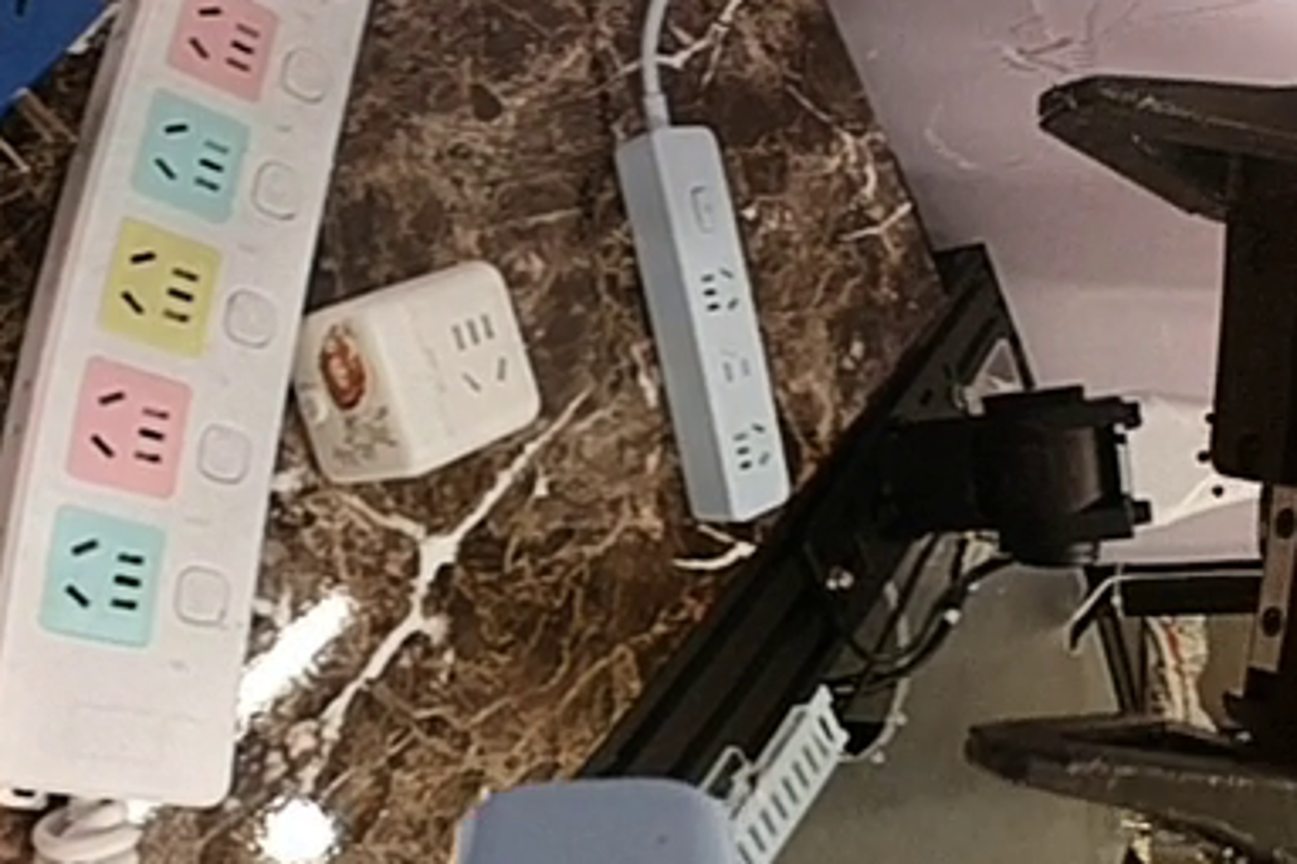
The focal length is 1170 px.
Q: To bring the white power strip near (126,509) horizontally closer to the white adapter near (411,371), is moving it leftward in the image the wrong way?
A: yes
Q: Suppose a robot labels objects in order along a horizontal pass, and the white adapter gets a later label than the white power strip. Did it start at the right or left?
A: left
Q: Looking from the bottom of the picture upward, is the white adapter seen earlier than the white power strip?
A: no
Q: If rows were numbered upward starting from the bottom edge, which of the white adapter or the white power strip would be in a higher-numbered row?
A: the white adapter
